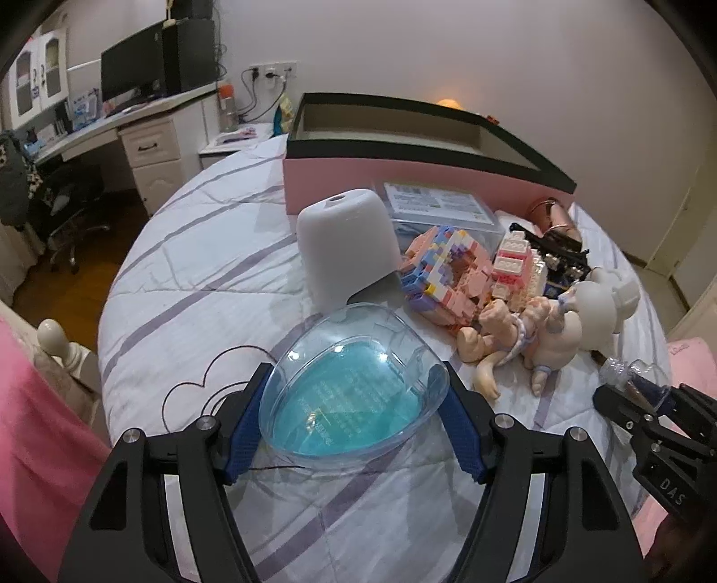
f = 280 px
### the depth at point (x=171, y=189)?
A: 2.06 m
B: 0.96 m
B

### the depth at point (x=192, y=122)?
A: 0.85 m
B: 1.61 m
A

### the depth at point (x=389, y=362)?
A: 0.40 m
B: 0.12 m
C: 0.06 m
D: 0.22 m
B

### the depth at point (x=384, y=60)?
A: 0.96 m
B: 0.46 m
A

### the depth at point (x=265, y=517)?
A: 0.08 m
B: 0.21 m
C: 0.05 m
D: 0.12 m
A

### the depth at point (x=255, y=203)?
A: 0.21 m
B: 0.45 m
A

